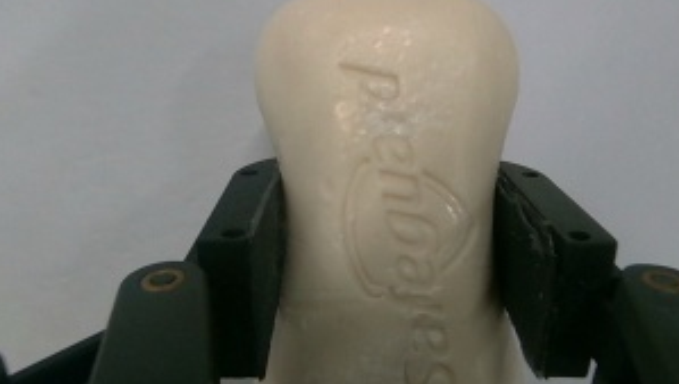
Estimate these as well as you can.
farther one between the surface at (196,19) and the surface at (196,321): The surface at (196,19).
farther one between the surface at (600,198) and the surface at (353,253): The surface at (600,198).
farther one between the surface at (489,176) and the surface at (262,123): The surface at (262,123).
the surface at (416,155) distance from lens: 7.4 centimeters.
